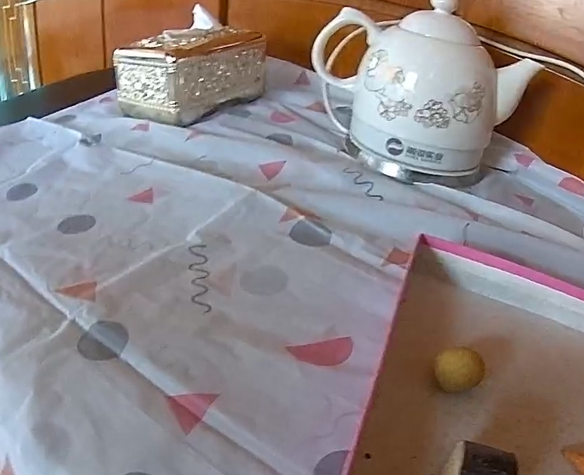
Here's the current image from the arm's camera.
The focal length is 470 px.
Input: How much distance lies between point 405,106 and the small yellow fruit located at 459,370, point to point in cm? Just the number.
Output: 28.1
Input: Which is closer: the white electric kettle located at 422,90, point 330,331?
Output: point 330,331
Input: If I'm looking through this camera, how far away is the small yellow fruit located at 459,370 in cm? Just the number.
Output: 21.8
